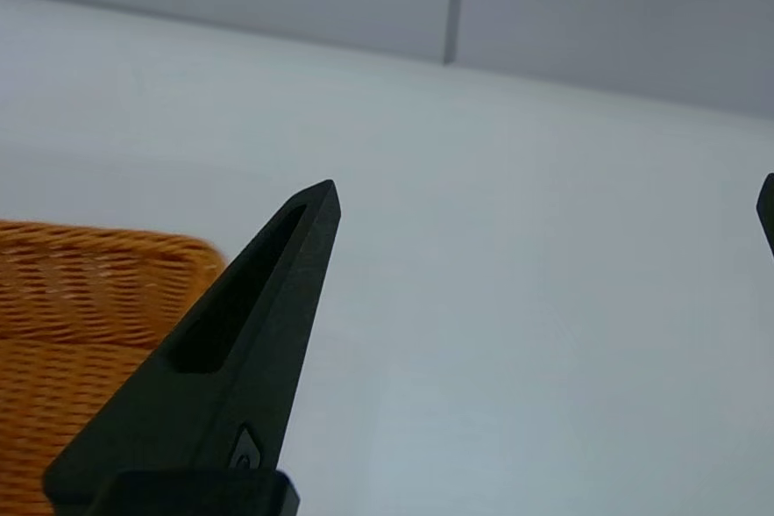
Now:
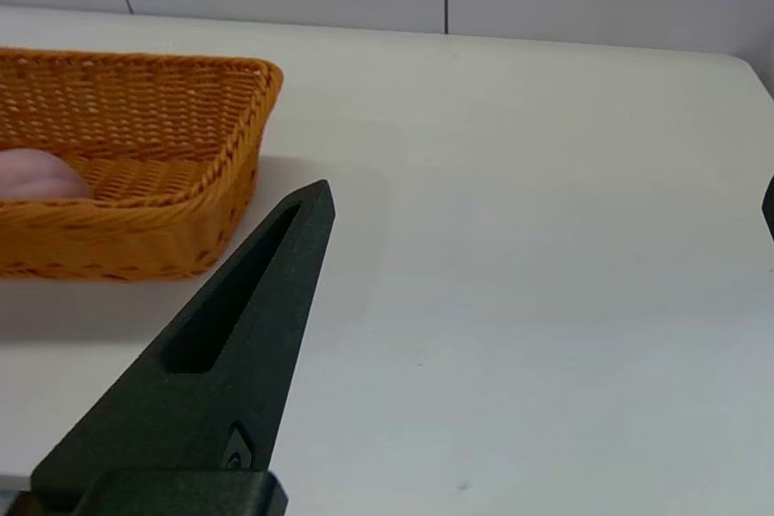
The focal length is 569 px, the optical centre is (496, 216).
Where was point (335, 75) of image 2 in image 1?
[299, 149]
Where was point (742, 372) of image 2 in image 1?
out of view
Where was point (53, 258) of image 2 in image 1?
out of view
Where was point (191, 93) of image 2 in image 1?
[108, 274]
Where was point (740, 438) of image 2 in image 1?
out of view
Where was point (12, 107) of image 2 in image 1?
out of view
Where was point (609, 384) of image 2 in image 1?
out of view
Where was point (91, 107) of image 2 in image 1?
out of view
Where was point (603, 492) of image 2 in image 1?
out of view
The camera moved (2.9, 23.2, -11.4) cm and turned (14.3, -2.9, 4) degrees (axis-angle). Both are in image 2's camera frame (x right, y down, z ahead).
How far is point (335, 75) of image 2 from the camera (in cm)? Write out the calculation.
Match in image 1: (299, 149)
Lens distortion: small
With the camera's turn undone = (299, 149) rotated by (-14.3, 2.9, -4) degrees = (331, 304)
Parallax in y = 304 - 75 = 229 px
Pixels from centre = 304 - 216 = 88 px
Depth = (focal length * move down - pixels from centre * move ahead) / parallax = (569 * 23.2 - 88 * (-11.4)) / 229 = (13200.8 - (-1003.2)) / 229 = 14204 / 229 = 62.0 cm
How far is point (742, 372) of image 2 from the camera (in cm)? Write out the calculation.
Match in image 1: out of view, so can't triangulate
Depth: about 33.7 cm
